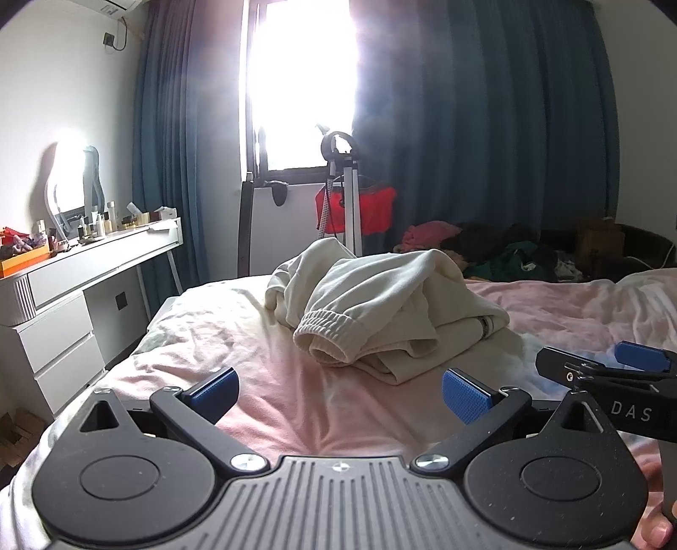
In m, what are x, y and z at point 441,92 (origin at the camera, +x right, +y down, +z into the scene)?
(0.550, -1.088, 1.410)

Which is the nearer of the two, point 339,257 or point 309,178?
point 339,257

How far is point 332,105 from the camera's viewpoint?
1.666 meters

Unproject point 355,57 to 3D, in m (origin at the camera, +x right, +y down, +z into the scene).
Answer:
(0.082, -1.310, 1.413)

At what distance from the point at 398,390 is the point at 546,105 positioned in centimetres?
189.8

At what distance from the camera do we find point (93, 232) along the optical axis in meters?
1.255

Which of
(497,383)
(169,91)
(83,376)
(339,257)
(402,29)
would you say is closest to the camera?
(497,383)

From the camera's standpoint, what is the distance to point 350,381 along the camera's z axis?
0.409 m

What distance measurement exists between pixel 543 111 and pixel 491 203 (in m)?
0.686

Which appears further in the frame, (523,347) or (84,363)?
(84,363)

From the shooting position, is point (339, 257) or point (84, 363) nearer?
point (339, 257)

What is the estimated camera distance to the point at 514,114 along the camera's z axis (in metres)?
1.371

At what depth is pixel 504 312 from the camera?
501 millimetres

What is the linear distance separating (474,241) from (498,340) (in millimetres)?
982

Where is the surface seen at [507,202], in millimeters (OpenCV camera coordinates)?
(931, -505, 1552)

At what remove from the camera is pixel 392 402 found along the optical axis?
368 millimetres

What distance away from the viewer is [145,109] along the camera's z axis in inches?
61.66

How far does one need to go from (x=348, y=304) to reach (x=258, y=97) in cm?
188.8

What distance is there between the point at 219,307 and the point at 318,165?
1.449 m

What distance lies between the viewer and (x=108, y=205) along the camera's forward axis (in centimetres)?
134.5

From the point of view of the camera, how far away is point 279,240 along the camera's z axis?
74.32 inches

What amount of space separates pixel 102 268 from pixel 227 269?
95.2 cm

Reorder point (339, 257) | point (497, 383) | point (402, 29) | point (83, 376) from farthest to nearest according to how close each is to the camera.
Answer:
1. point (402, 29)
2. point (83, 376)
3. point (339, 257)
4. point (497, 383)
